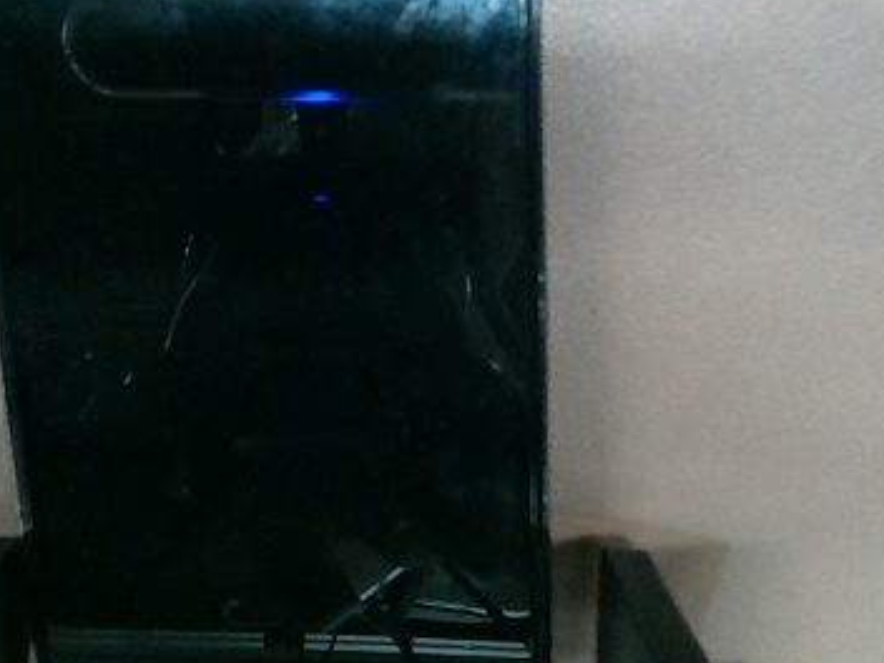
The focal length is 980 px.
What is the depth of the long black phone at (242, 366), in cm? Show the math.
True size ≈ 6.9 cm
Edge pixels: (3, 371), (545, 361)
Apparent size = √((545 − 3)² + (371 − 361)²) = 542 px
Distance = focal length × true size / apparent size = 980 × 6.9 / 542 = 12.5 cm
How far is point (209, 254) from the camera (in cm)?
12.0
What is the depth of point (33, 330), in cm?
12.3
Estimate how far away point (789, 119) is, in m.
0.135
